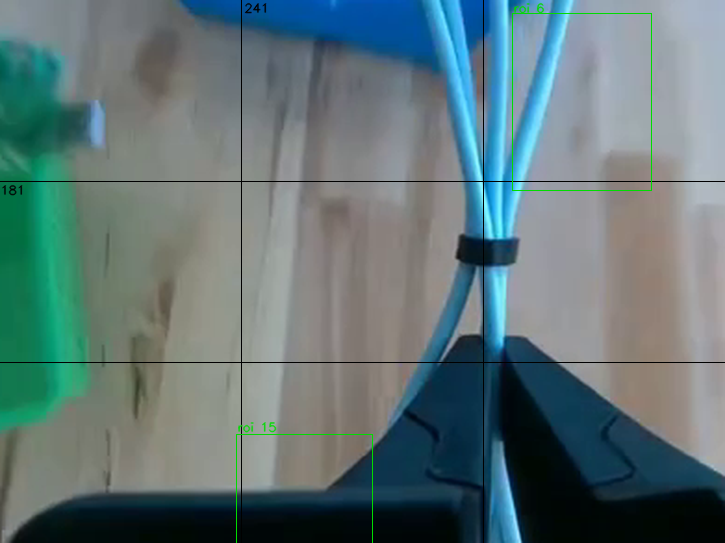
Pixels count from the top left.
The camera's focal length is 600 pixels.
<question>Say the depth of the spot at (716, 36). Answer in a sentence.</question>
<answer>The distance from the camera to the spot at (716, 36) is 27.7 centimeters.</answer>
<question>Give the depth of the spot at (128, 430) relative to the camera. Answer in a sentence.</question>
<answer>The camera's distance to the spot at (128, 430) comes out to 23.6 centimeters.</answer>
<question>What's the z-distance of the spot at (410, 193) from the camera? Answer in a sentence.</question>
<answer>Judging by eye, the spot at (410, 193) is 25.7 centimeters from the camera.</answer>
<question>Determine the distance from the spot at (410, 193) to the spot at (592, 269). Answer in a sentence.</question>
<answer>The distance of the spot at (410, 193) from the spot at (592, 269) is about 8.5 centimeters.</answer>
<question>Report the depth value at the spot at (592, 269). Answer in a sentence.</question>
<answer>In camera coordinates, the spot at (592, 269) has a depth of 24.9 centimeters.</answer>
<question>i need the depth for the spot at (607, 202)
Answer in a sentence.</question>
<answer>The z-distance from the camera to the spot at (607, 202) is 25.6 centimeters.</answer>
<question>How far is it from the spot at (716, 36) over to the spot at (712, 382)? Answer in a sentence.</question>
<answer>distance from the spot at (716, 36) to the spot at (712, 382) is roughly 17.4 centimeters</answer>
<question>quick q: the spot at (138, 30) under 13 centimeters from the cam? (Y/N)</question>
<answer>N</answer>
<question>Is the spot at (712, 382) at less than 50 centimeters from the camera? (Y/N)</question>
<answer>Y</answer>
